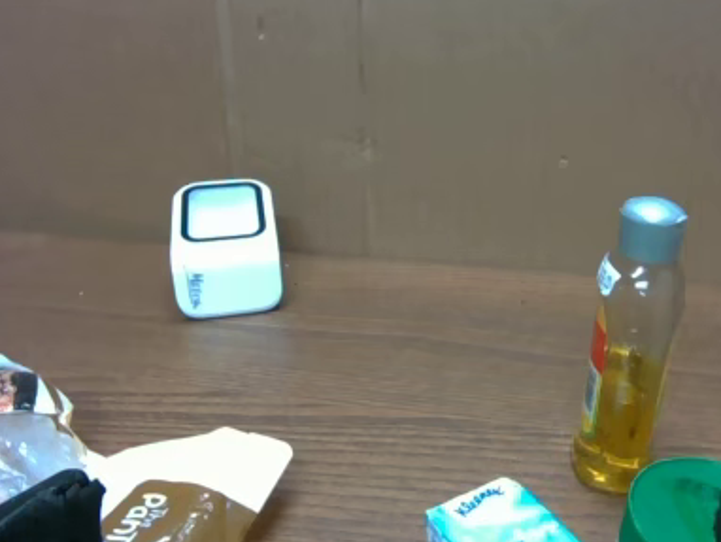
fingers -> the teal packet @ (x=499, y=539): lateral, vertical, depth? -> Right 3.3 cm, then down 15.5 cm, then forward 13.6 cm.
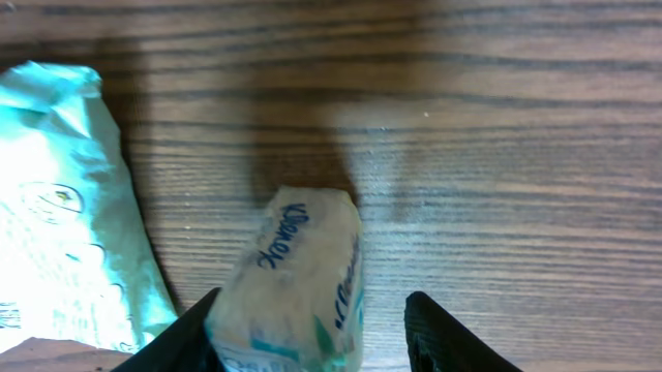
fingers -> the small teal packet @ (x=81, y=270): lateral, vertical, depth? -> Left 6.9 cm, then up 1.1 cm, then forward 0.2 cm.
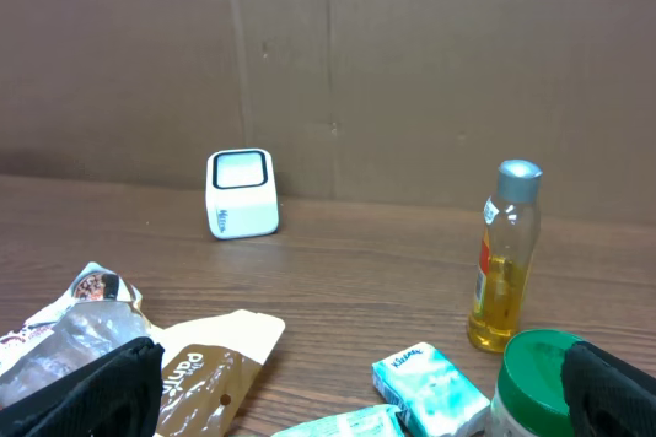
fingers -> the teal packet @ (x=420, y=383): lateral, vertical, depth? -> Right 3.3 cm, then down 15.5 cm, then forward 13.5 cm.
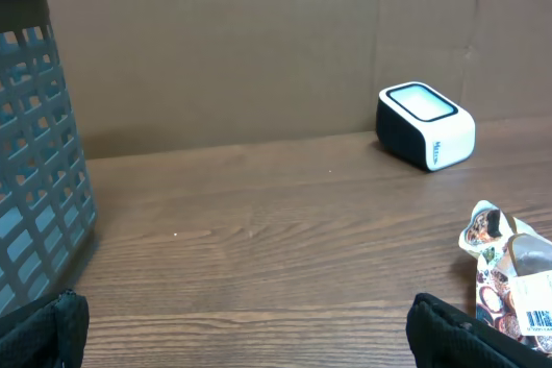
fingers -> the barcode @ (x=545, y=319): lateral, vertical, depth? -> Right 20.3 cm, then down 10.6 cm, then forward 9.4 cm.
